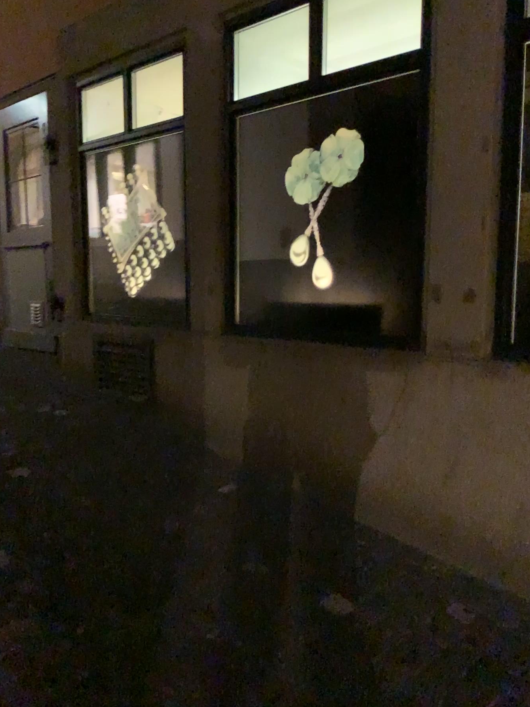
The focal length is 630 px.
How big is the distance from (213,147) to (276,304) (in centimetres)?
93

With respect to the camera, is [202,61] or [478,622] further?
[202,61]

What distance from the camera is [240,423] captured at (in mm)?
3292

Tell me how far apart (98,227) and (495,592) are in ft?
10.9

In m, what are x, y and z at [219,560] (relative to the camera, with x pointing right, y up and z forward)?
(-0.17, -0.80, 2.46)

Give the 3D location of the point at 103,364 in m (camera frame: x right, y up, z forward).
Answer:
(-1.07, -0.07, 4.18)

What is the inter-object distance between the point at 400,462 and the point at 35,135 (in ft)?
11.9

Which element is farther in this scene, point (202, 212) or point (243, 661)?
point (202, 212)

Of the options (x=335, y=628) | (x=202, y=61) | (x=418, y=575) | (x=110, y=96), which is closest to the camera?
(x=335, y=628)

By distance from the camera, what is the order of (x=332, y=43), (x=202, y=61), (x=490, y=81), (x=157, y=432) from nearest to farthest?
1. (x=490, y=81)
2. (x=332, y=43)
3. (x=202, y=61)
4. (x=157, y=432)

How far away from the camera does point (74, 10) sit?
412 cm

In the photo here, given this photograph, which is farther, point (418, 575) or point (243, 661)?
point (418, 575)

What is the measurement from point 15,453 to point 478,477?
91.0 inches

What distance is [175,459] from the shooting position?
3.37 metres

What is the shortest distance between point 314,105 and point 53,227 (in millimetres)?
2446

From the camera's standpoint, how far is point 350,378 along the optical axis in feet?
9.18

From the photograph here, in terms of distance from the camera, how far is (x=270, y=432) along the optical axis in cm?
315

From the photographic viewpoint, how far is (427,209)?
2.50m

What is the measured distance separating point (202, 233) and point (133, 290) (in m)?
0.82

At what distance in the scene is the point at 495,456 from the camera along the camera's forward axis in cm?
236

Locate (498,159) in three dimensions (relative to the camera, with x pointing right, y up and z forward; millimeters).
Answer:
(864, 717, 2312)

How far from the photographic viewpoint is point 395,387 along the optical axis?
2644mm

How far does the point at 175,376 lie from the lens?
143 inches
